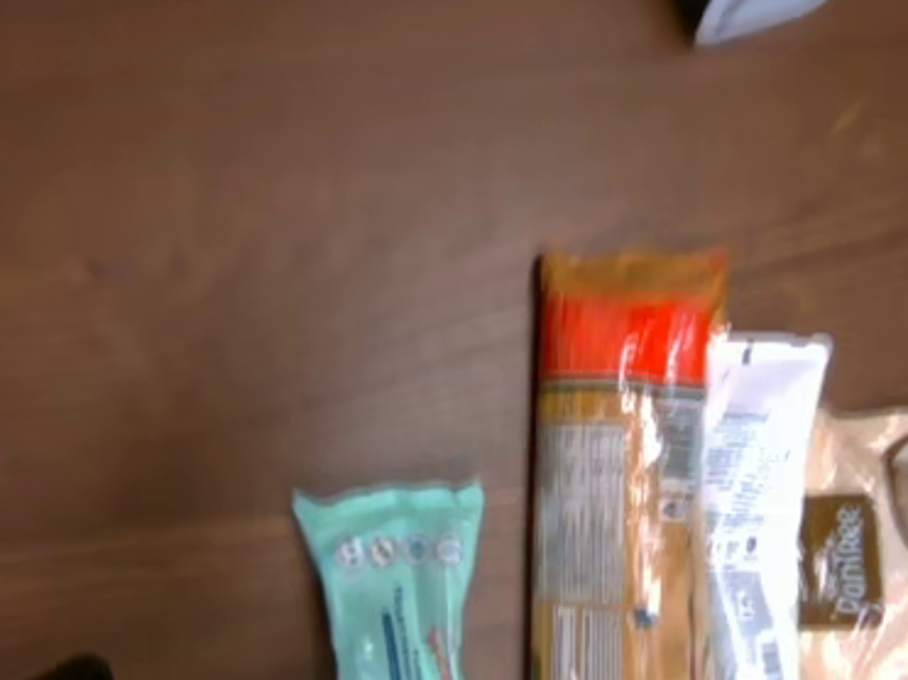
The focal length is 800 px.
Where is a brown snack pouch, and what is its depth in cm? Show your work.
Pixel: (632, 304)
Edge pixels: (534, 552), (698, 557)
Apparent span = √((698 − 534)² + (557 − 552)²) = 164 px
Physical span ≈ 7.6 cm
Distance from the camera = focal length × physical span / apparent span = 800 × 7.6 / 164 = 37.1 cm
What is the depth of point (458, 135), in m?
0.396
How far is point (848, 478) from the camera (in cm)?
41.1
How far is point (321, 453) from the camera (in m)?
0.375
